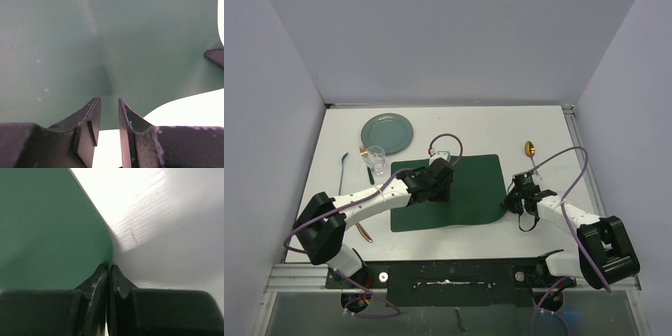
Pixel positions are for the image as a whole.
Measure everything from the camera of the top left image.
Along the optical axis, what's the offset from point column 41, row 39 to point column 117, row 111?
0.053 meters.

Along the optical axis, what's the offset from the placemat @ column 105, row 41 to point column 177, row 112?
0.072 meters.

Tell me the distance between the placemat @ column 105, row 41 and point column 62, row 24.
0.065 meters.

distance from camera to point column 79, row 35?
0.199 meters.

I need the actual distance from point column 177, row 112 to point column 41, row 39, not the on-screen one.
0.277 meters.

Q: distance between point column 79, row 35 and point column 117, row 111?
0.142 meters.

